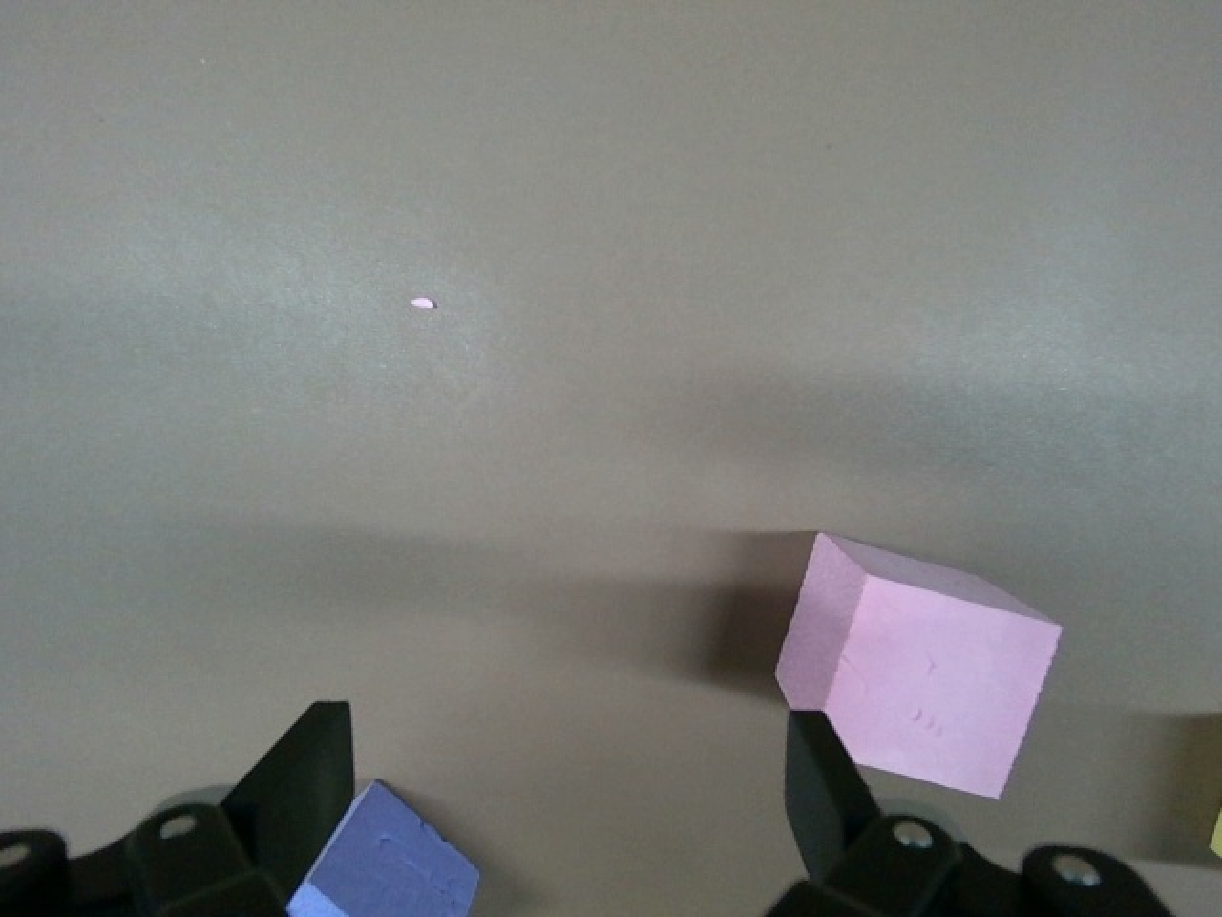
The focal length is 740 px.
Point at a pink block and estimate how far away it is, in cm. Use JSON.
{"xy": [919, 658], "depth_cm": 22.6}
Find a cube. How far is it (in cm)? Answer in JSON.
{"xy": [384, 864], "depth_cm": 26.4}
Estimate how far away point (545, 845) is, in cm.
29.9
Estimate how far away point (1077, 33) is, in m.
0.256
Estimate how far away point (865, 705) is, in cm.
22.8
